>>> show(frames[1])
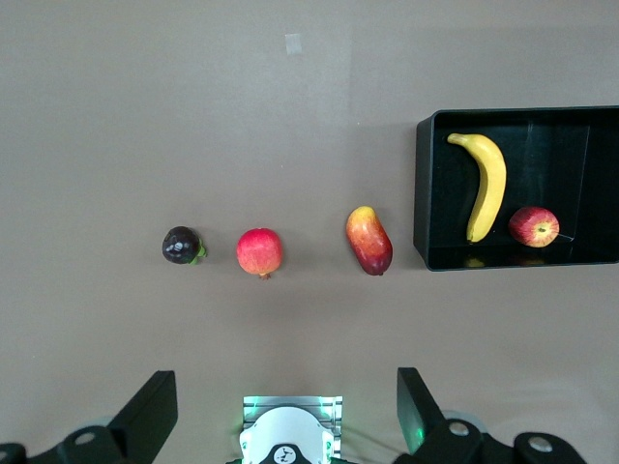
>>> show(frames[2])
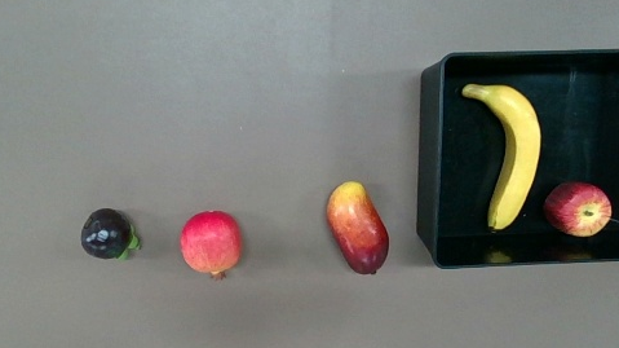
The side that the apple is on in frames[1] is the right.
